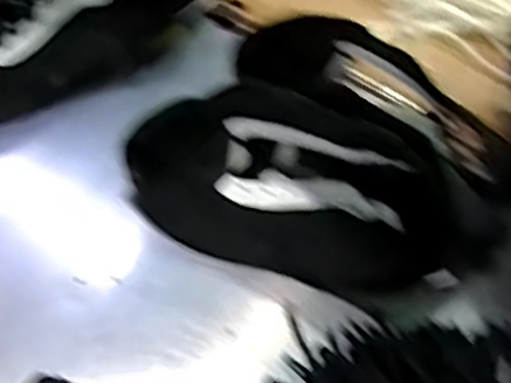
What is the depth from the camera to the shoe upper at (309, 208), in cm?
51.6
